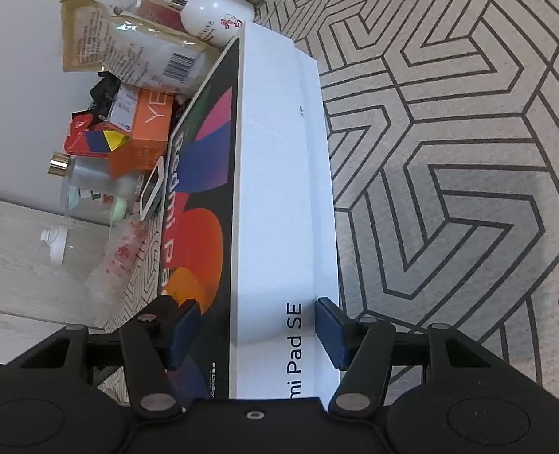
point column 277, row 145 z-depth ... 0.164 m
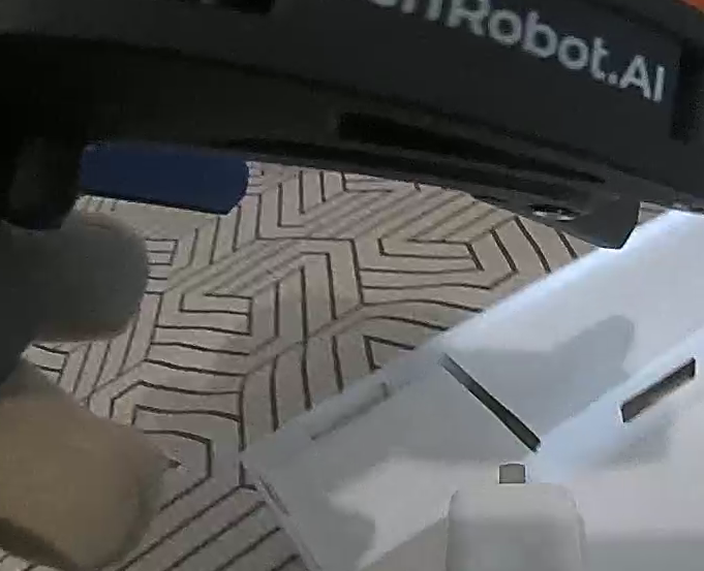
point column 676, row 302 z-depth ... 0.219 m
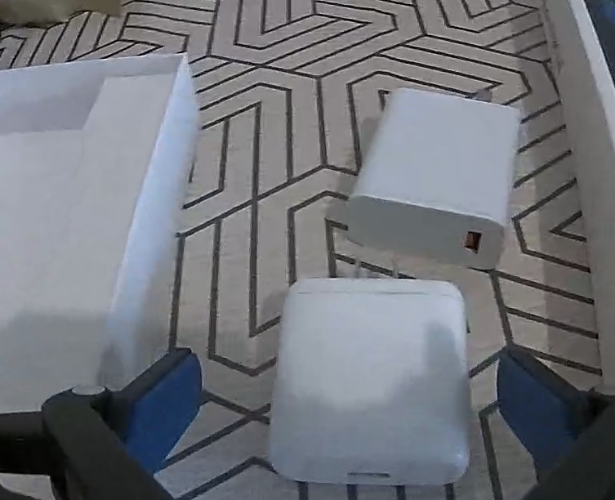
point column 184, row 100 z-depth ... 0.235 m
